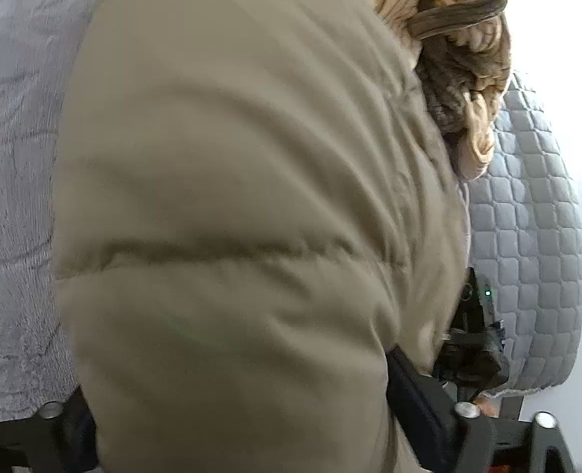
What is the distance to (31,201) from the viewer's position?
0.294ft

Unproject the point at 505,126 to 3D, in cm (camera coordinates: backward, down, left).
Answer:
(-67.8, -31.1, -60.8)

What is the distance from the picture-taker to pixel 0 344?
0.243 ft

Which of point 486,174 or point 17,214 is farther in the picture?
point 486,174

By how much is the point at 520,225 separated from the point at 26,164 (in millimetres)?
923

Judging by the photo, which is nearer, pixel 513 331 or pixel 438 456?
pixel 438 456

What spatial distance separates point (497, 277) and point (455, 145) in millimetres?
374

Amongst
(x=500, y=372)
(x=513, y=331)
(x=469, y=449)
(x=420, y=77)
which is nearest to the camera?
(x=469, y=449)

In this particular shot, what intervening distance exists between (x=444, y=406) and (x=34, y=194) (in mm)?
160

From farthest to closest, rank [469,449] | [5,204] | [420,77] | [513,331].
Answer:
1. [513,331]
2. [420,77]
3. [5,204]
4. [469,449]

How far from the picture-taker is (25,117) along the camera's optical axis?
0.085 m

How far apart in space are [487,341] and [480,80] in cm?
50.8

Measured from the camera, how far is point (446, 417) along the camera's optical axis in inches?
2.61

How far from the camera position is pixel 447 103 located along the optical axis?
1.498 feet

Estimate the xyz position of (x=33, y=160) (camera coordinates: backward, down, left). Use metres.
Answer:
(-0.090, -0.033, 0.101)

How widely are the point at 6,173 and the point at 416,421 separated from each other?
166 mm

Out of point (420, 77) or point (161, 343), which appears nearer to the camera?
point (161, 343)

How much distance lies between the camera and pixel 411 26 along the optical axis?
1.146 feet

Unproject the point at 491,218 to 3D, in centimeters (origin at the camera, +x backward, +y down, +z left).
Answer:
(-68.5, -5.3, -52.2)

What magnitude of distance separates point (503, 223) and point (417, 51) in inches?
20.76

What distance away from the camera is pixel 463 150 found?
528mm

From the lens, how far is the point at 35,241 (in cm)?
9.1

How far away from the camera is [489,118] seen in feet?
1.631
